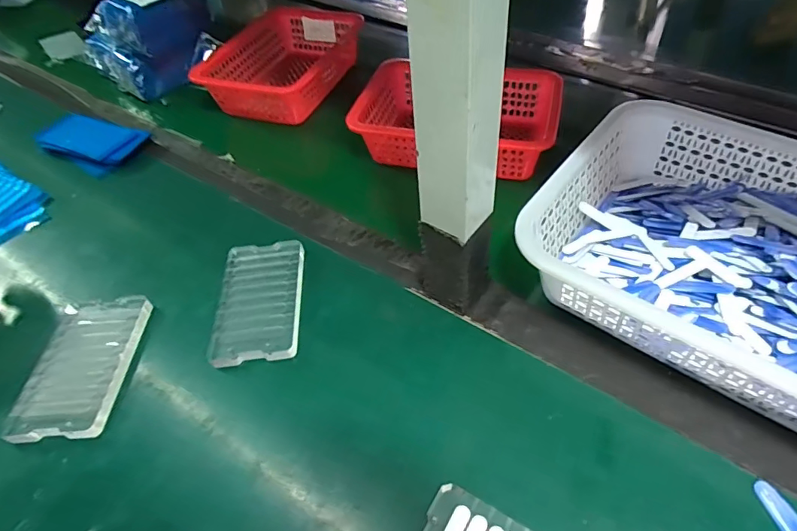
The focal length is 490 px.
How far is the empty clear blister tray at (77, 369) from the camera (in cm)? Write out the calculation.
Edges: (2, 438), (147, 299)
Actual size ≈ 16.0 cm
Size in pixels = √((147 - 2)² + (438 - 299)²) = 201 px
Distance from the camera = focal length × actual size / size in pixels = 490 × 16.0 / 201 = 39.0 cm
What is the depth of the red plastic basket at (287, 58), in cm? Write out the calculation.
Edges: (226, 113), (355, 13)
Actual size ≈ 23.0 cm
Size in pixels = √((355 - 226)² + (113 - 13)²) = 163 px
Distance from the camera = focal length × actual size / size in pixels = 490 × 23.0 / 163 = 69.1 cm
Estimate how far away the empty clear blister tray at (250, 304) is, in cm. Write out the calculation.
Edges: (256, 245), (256, 360)
Actual size ≈ 10.1 cm
Size in pixels = 360 - 245 = 115 px
Distance from the camera = focal length × actual size / size in pixels = 490 × 10.1 / 115 = 43.0 cm
